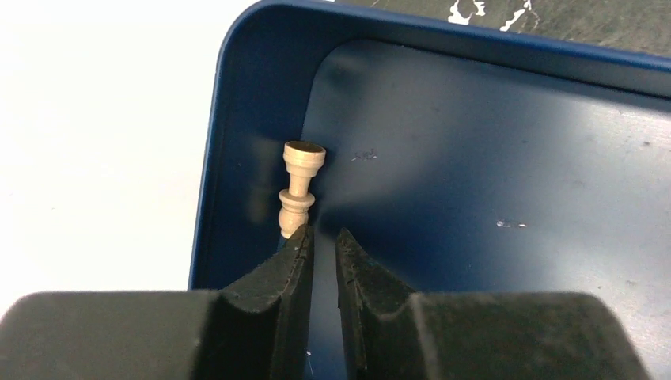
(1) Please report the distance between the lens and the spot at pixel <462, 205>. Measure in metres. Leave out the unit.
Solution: 0.125
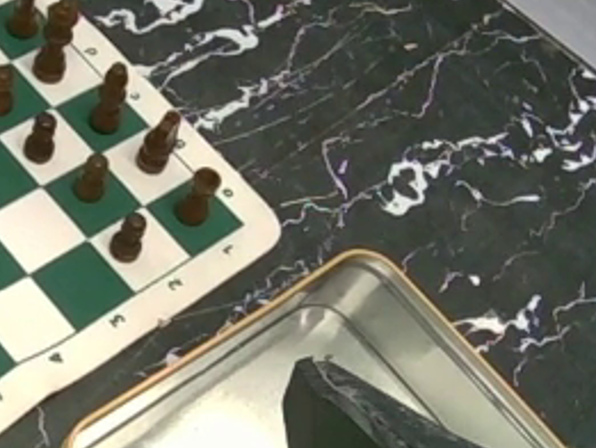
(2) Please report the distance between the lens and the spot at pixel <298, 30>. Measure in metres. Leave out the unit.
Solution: 0.612
